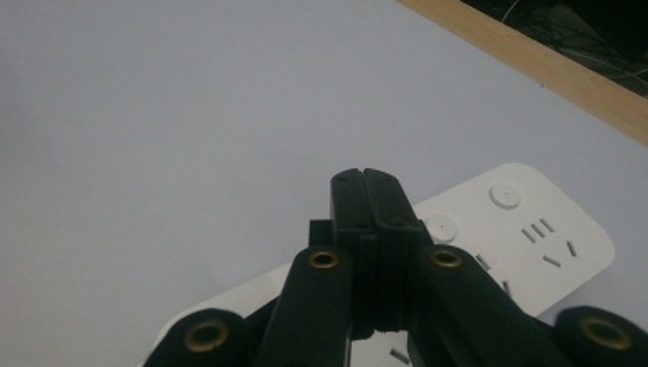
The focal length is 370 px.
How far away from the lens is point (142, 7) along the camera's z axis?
0.344 m

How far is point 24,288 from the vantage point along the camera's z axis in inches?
6.92

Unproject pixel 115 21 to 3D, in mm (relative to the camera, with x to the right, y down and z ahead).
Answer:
(-190, -148, 327)

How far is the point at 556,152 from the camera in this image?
0.838ft

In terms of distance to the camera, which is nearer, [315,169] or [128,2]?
[315,169]

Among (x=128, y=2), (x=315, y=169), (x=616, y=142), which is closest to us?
(x=315, y=169)

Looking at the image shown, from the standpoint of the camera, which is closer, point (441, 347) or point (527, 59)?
point (441, 347)

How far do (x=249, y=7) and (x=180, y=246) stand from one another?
263 millimetres

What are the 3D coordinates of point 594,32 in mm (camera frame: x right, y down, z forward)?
(1276, -710, 1706)

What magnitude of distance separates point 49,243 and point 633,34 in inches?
81.59

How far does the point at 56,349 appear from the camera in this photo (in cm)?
16.1

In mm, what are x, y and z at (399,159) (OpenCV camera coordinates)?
(50, -16, 244)

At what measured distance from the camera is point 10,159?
223 mm

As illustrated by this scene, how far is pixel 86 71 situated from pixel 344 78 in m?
0.202

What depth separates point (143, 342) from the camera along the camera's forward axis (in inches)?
6.49

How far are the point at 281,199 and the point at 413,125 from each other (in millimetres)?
113

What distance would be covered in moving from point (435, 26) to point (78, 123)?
317mm

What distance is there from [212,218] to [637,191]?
0.269 metres

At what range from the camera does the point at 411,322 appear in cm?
7.5

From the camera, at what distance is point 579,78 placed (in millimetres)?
345

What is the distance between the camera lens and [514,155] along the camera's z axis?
9.92 inches

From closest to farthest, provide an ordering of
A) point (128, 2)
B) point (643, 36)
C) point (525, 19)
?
1. point (128, 2)
2. point (643, 36)
3. point (525, 19)

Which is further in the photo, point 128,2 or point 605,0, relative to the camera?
point 605,0
